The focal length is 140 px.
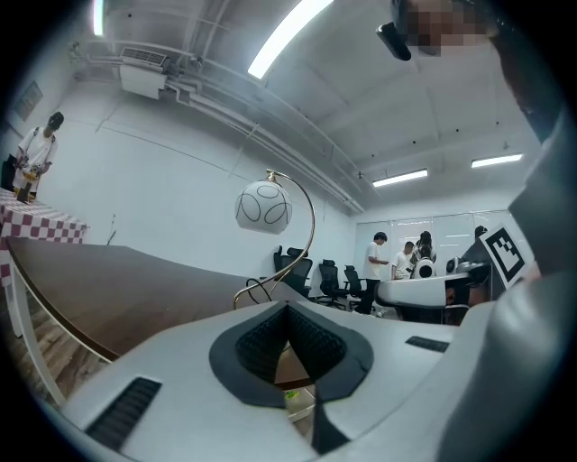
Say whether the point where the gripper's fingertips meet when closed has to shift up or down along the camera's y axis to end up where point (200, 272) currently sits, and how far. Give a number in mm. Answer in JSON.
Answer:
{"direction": "down", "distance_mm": 172}

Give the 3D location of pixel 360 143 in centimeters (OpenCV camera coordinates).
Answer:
(156.8, -192.4, 244.8)

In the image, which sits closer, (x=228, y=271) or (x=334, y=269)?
(x=228, y=271)

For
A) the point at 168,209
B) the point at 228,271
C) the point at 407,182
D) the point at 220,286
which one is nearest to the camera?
the point at 220,286

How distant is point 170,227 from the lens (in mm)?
1445

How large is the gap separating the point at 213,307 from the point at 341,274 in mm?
3742

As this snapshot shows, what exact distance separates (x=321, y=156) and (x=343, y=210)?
1.719 m

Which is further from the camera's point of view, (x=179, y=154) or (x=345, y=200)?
(x=345, y=200)

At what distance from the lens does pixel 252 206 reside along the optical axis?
0.793ft

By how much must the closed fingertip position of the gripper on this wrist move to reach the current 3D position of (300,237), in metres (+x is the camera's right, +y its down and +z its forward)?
(0.254, 0.077, 2.673)

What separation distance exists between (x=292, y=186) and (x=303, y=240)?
1147mm

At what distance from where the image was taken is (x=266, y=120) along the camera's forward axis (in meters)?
2.153

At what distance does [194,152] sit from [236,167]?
0.688 metres

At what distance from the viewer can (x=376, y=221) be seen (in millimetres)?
3389

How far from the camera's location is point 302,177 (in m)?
2.905

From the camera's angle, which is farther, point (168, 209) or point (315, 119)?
point (315, 119)

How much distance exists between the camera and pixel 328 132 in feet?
7.847

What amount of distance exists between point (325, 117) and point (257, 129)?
1407mm

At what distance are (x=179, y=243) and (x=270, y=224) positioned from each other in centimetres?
188.2

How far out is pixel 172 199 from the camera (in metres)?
1.456

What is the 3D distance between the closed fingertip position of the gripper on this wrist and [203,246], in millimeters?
1986

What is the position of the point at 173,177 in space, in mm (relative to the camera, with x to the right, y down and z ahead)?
(-1548, -735, 1451)

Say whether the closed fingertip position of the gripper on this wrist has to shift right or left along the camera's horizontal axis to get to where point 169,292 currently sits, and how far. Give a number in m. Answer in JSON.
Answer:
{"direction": "left", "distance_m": 0.368}

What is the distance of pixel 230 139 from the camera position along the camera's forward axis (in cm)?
193.1

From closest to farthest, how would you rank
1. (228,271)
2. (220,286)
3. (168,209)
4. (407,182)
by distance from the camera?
(220,286)
(168,209)
(228,271)
(407,182)

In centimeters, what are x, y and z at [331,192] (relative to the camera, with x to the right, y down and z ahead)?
(101.1, -90.6, 302.6)

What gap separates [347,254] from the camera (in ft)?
12.783
